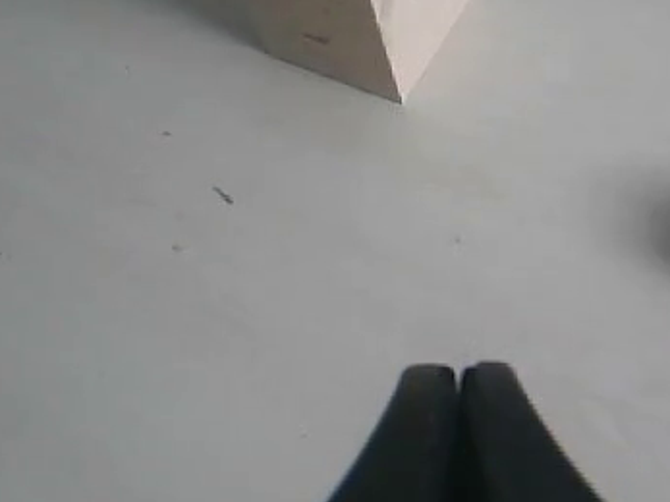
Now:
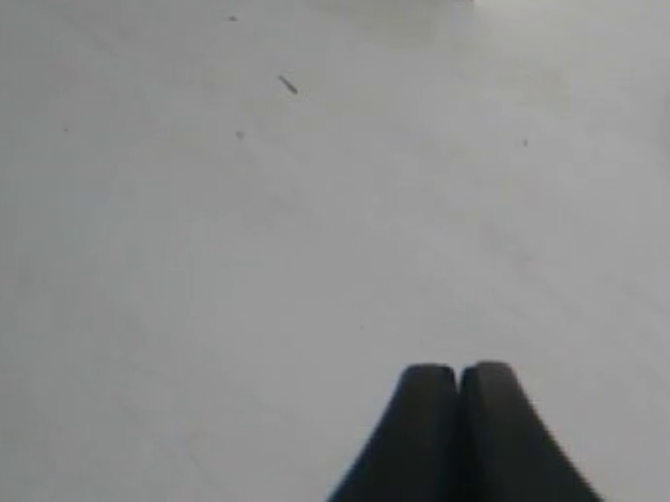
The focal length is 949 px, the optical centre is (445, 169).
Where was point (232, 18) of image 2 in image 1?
[166, 133]
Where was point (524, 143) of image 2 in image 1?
[456, 241]
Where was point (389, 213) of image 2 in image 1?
[327, 319]
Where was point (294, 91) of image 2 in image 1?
[229, 202]
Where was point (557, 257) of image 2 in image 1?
[494, 353]
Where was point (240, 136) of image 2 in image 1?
[176, 250]
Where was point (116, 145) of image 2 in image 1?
[52, 267]
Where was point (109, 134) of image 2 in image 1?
[44, 256]
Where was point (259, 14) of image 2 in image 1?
[193, 128]
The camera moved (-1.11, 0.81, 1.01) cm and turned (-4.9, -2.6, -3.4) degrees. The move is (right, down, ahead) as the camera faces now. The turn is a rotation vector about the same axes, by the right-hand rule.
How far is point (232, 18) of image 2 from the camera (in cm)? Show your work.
Same point in image 1: (166, 133)
Lens distortion: small
With the camera's turn undone = (166, 133) rotated by (4.9, 2.6, 3.4) degrees = (215, 37)
Parallax in y = 37 - 18 = 19 px
Pixels from centre = 37 - 169 = -132 px
Depth = (focal length * move down - pixels from centre * move ahead) / parallax = (949 * 0.81 - (-132) * 1.01) / 19 = (768.69 - (-133.32)) / 19 = 902.01 / 19 = 47.5 cm
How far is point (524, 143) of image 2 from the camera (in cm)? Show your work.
Same point in image 1: (456, 241)
Lens distortion: small
With the camera's turn undone = (456, 241) rotated by (4.9, 2.6, 3.4) degrees = (497, 162)
Parallax in x = 497 - 524 = -27 px
Pixels from centre = 497 - 445 = 52 px
Depth = (focal length * move right - pixels from centre * move ahead) / parallax = (949 * (-1.11) - 52 * 1.01) / (-27) = (-1053.39 - 52.52) / (-27) = -1105.91 / (-27) = 41.0 cm
